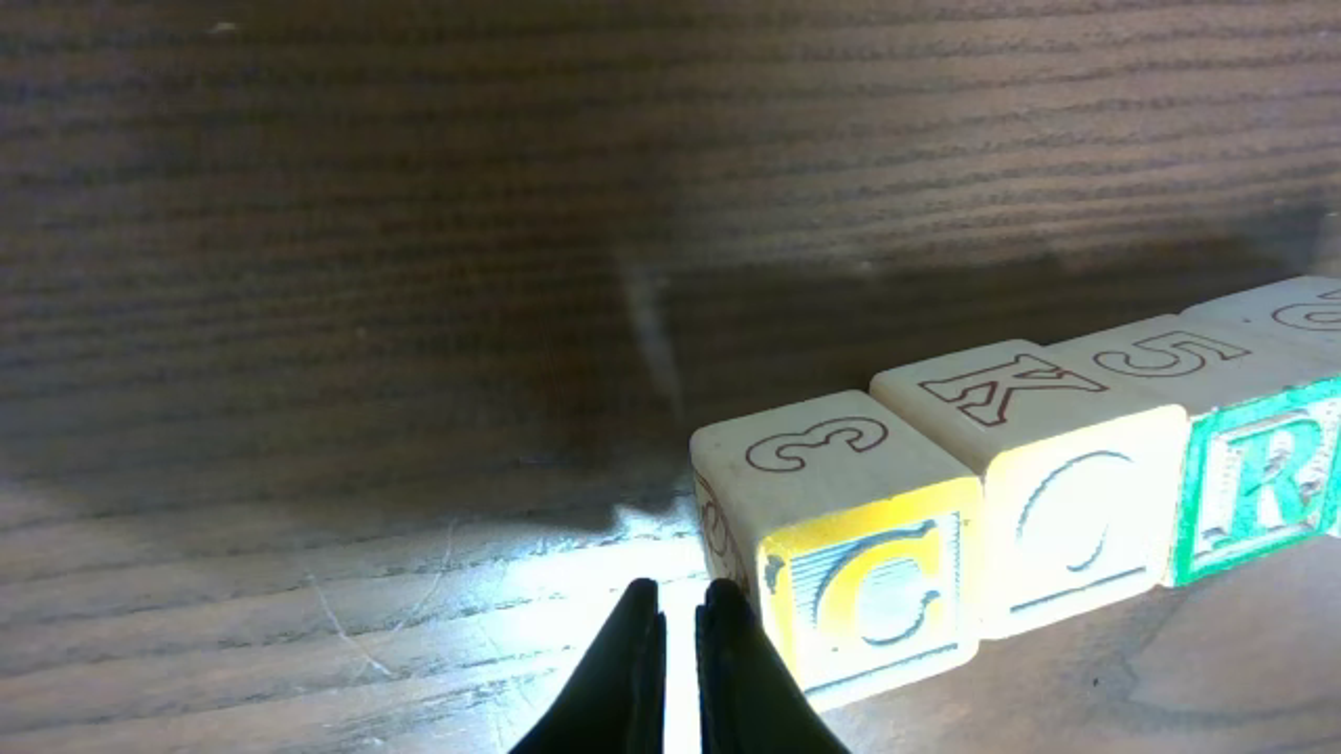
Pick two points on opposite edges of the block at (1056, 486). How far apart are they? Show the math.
Real span ≈ 4.1 cm
Endpoints: (1008, 341), (1096, 606)
Apparent span = sqrt((1096 - 1008)^2 + (606 - 341)^2) = 279 px
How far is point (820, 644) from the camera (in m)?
0.084
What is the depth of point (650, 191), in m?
0.092
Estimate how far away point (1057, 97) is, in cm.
10.2
